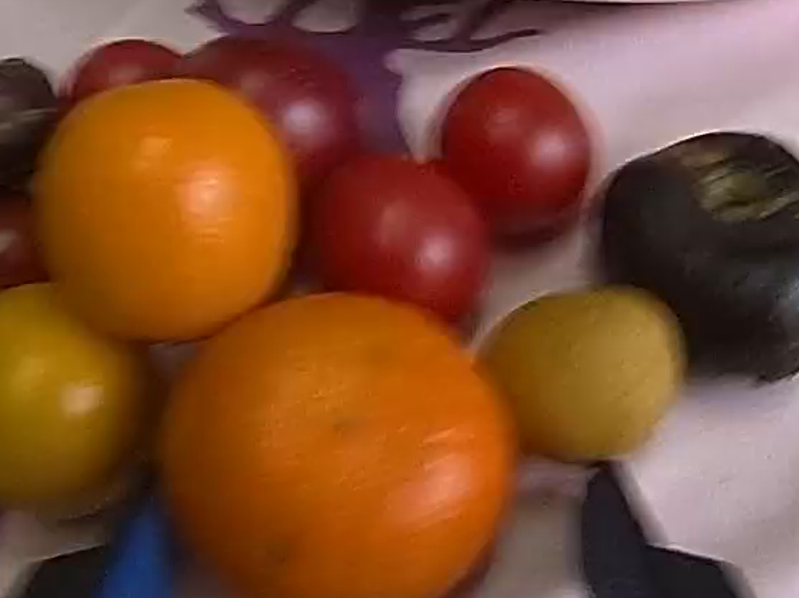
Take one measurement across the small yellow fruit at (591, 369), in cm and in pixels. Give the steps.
Actual span: about 2.5 cm
Edges: (555, 293), (631, 450)
Span in pixels = sqrt((631 - 555)^2 + (450 - 293)^2) = 174 px
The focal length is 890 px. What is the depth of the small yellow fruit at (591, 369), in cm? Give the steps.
Distance from the camera = focal length * actual span / span in pixels = 890 * 2.5 / 174 = 12.8 cm
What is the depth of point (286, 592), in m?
0.103
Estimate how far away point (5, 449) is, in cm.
11.3
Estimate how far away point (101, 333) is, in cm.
11.8
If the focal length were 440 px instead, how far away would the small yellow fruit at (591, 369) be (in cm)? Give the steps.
Distance from the camera = focal length * actual span / span in pixels = 440 * 2.5 / 174 = 6.3 cm
